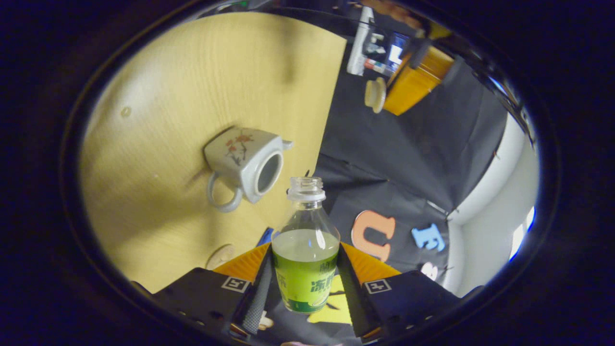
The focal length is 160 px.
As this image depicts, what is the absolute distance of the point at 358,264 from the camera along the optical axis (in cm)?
9.6

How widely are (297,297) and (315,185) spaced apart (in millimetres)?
122

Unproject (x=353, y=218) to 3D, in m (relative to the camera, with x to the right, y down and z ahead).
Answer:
(0.240, 0.174, 0.752)

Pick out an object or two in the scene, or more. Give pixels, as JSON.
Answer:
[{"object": "green-labelled water bottle", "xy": [305, 268]}, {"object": "cream teapot lid", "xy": [374, 94]}, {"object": "round coaster", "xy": [221, 255]}]

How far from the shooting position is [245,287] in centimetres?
6.3

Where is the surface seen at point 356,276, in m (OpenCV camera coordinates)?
(0.032, 0.063, 0.082)

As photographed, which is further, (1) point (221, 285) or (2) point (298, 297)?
(2) point (298, 297)

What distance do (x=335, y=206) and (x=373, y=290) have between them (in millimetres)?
728

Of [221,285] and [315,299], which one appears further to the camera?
[315,299]

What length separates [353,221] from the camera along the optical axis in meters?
0.744

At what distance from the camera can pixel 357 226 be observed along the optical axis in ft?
2.413

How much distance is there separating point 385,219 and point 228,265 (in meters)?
0.846

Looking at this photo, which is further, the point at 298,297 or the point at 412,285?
the point at 298,297

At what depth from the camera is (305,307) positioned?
0.121 meters

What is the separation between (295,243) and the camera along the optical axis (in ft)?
0.359

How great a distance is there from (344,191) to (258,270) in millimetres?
768

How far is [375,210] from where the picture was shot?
78.2 cm

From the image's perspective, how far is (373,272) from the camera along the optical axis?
0.268 feet
